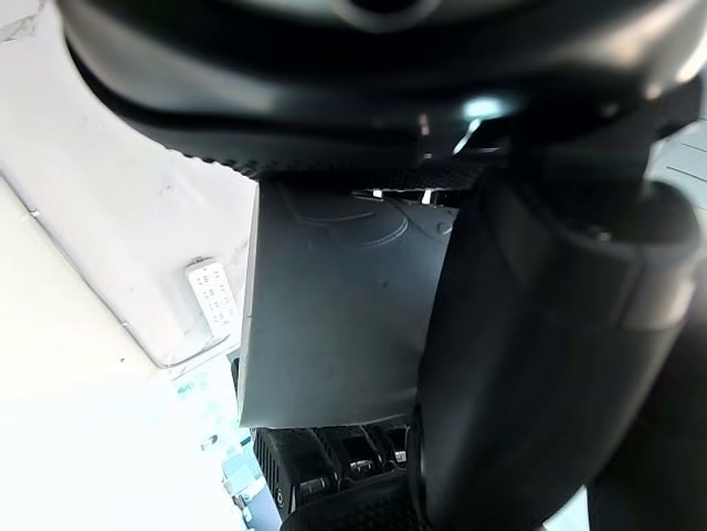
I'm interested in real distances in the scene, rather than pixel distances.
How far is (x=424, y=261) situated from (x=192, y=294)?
790mm

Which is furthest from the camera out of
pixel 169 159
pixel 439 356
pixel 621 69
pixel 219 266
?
pixel 219 266

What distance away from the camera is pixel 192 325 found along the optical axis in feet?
2.616

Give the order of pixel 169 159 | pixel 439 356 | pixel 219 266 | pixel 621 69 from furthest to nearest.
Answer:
pixel 219 266, pixel 169 159, pixel 439 356, pixel 621 69

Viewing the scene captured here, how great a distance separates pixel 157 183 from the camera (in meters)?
0.584

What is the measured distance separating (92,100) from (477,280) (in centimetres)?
65.1

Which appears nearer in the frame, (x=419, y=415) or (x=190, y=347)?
(x=419, y=415)

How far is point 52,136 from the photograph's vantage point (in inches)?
18.32

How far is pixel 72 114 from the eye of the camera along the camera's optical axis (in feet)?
1.532

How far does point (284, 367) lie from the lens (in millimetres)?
74

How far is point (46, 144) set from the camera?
46.5 centimetres

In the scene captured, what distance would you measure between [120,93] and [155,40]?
12 millimetres

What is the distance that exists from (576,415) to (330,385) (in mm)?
48

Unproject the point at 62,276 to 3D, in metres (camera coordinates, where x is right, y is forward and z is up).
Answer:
(-0.462, 0.494, 0.011)

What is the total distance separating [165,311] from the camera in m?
0.728

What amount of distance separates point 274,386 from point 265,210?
39 millimetres

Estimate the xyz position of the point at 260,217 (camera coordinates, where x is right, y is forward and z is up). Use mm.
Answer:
(-24, 72, 14)

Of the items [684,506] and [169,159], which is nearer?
[684,506]

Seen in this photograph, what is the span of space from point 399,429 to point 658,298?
7.9cm

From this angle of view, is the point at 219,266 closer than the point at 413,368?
No

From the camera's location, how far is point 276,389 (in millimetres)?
74

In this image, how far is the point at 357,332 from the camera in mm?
76

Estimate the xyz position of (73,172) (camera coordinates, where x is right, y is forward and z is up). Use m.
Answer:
(-0.453, 0.501, 0.170)
